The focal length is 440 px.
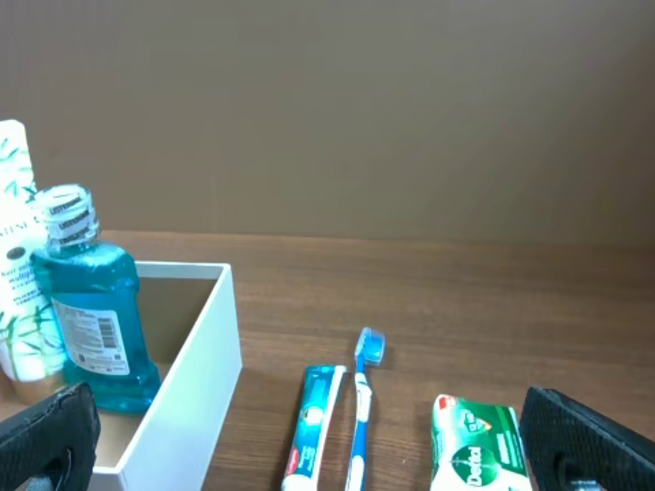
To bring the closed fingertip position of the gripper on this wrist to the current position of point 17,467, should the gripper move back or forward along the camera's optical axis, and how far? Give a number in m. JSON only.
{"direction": "back", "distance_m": 0.026}

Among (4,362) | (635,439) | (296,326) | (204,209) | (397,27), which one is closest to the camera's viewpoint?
(635,439)

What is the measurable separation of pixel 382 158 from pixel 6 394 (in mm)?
465

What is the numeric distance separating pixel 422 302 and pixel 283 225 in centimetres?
24.4

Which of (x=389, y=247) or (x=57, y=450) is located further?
(x=389, y=247)

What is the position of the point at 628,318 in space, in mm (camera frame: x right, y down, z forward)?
(308, 75, 454)

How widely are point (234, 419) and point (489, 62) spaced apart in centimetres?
46.7

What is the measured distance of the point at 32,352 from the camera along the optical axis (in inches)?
12.73

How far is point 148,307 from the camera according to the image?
34.3 cm

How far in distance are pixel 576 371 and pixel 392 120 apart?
1.128 ft

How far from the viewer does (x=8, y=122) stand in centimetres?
29.6

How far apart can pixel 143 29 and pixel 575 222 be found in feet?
1.99

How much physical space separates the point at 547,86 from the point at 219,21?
1.297ft

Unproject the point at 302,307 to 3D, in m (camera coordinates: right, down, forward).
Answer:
(-0.027, 0.066, 0.474)

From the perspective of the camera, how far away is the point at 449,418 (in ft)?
0.99

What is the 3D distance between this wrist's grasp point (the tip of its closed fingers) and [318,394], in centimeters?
25.6

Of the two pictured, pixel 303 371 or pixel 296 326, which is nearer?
pixel 303 371

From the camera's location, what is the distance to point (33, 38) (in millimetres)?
547

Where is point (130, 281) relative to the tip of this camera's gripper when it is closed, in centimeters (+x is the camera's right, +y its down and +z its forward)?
(-13.2, -1.0, 20.2)

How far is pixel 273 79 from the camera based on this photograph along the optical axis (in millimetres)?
545

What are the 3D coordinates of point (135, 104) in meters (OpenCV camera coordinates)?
(-0.252, -0.186, 0.574)

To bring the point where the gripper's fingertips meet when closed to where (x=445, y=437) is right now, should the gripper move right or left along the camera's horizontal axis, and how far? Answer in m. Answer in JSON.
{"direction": "right", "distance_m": 0.079}

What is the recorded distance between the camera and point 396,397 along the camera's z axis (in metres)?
0.36

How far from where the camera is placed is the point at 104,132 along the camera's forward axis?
0.60 meters

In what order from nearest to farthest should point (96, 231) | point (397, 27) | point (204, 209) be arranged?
point (96, 231)
point (397, 27)
point (204, 209)

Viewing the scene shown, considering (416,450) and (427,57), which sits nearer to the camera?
(416,450)

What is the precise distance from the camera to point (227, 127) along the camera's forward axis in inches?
22.77
